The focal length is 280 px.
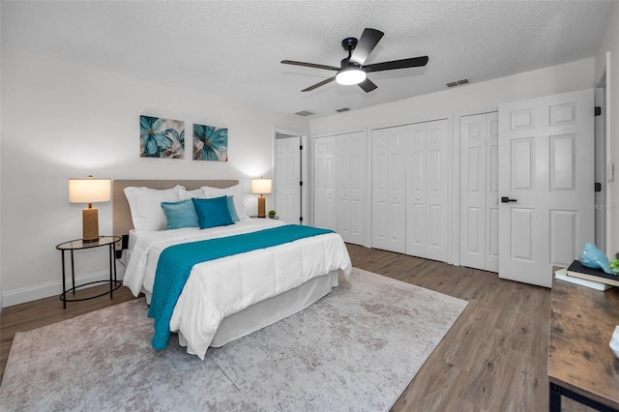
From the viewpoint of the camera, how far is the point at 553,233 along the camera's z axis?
3080mm

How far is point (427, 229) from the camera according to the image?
4301mm

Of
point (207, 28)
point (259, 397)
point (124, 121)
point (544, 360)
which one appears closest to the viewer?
point (259, 397)

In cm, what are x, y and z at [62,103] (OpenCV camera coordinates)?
(-267, -111, 298)

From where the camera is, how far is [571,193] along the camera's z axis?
9.76 feet

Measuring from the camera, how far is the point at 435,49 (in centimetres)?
279

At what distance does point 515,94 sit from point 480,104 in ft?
1.26

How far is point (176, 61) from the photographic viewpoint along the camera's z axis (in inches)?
119

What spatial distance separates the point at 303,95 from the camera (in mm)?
4219

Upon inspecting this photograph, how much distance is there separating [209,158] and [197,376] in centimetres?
316

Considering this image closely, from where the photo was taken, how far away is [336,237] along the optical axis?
294 cm

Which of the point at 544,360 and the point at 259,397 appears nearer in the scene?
the point at 259,397

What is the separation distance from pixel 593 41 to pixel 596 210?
1.67 meters

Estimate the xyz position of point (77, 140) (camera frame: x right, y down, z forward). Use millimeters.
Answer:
(-2591, -730, 3090)

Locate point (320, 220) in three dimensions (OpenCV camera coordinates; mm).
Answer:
(234, 315, 5812)

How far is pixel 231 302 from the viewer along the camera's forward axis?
6.52ft

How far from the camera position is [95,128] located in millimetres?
3197

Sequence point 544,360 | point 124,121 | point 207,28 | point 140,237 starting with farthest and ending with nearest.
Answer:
point 124,121
point 140,237
point 207,28
point 544,360

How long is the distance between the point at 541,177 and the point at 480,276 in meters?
1.37

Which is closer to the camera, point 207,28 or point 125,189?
point 207,28

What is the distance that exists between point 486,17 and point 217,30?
2266 mm

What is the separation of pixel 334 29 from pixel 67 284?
12.6 feet

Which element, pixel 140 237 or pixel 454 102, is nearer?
pixel 140 237
